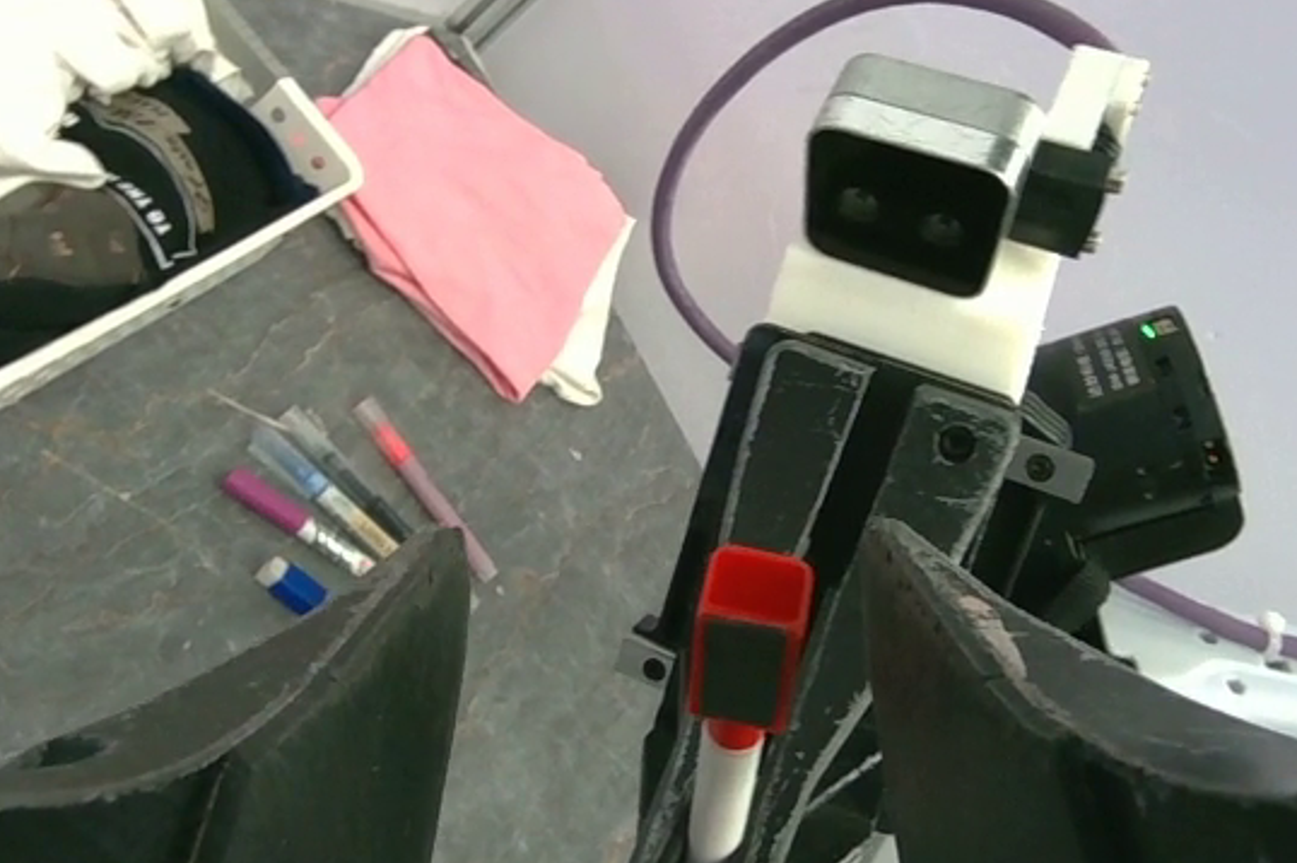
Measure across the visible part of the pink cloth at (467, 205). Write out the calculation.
Real span ≈ 20.3 cm
Opposite edges: (352, 94), (578, 311)
Apparent span = sqrt((578 - 352)^2 + (311 - 94)^2) = 313 px
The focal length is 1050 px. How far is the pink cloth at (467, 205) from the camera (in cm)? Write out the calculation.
Distance from the camera = focal length * real span / apparent span = 1050 * 20.3 / 313 = 68.1 cm
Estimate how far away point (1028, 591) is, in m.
0.30
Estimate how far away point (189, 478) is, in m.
0.47
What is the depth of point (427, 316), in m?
0.65
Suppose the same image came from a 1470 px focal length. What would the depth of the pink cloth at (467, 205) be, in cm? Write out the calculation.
Distance from the camera = focal length * real span / apparent span = 1470 * 20.3 / 313 = 95.3 cm
